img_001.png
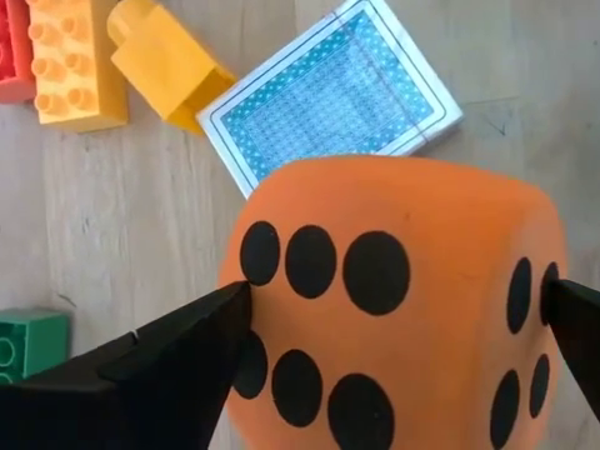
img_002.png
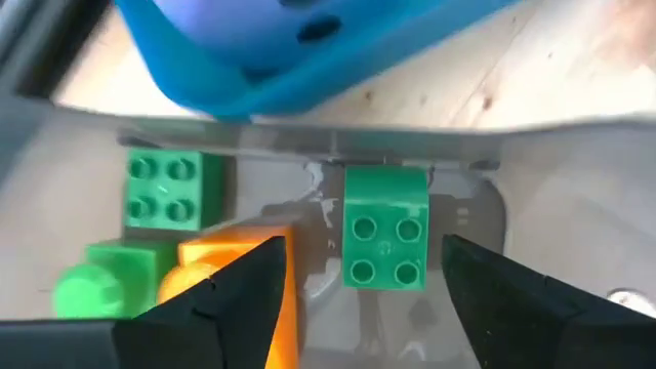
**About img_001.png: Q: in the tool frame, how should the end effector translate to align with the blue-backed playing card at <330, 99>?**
Move 2.1 cm to the left and 4.8 cm up to align with the blue-backed playing card at <330, 99>.

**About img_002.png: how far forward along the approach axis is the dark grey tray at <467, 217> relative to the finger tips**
Something like 3.2 cm.

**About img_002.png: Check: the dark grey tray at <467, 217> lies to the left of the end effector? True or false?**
False.

